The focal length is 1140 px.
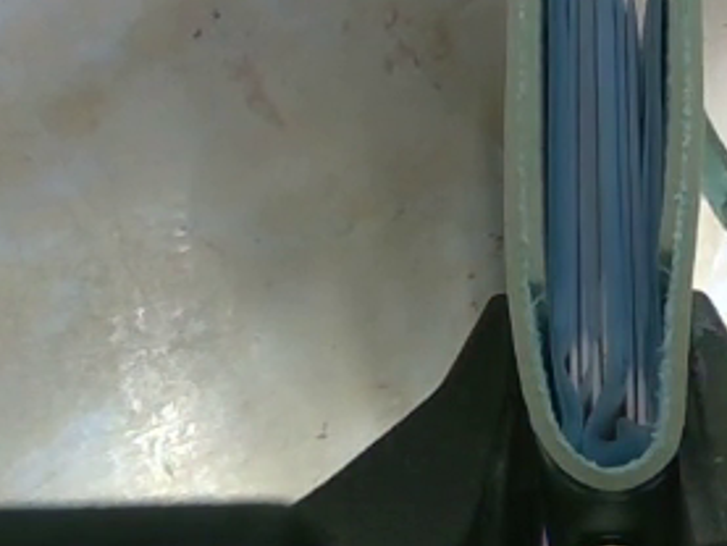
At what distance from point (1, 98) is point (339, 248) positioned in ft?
0.172

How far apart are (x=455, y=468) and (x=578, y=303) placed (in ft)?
0.068

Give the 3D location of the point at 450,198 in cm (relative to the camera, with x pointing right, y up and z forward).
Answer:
(1.3, 1.1, 16.8)

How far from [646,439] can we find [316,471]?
0.092 metres

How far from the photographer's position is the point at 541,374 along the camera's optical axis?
0.323ft

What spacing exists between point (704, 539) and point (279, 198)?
8.8 centimetres

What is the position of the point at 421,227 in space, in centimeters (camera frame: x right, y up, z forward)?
(0.9, 0.7, 16.8)

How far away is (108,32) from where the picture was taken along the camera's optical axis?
0.124 meters

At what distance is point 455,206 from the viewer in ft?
0.556

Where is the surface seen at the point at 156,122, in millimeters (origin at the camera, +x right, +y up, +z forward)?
(-22, 17, 133)

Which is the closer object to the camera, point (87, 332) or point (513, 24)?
point (513, 24)

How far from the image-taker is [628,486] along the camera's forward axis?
0.095 meters

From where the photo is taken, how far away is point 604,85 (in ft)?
0.364

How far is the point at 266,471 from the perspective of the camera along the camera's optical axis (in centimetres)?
17.5

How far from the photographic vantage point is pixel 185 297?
0.149 m

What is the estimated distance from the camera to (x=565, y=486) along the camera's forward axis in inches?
3.97

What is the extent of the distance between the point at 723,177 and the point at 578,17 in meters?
0.051

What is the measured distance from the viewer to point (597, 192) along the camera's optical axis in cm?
10.6

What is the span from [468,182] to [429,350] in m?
0.030
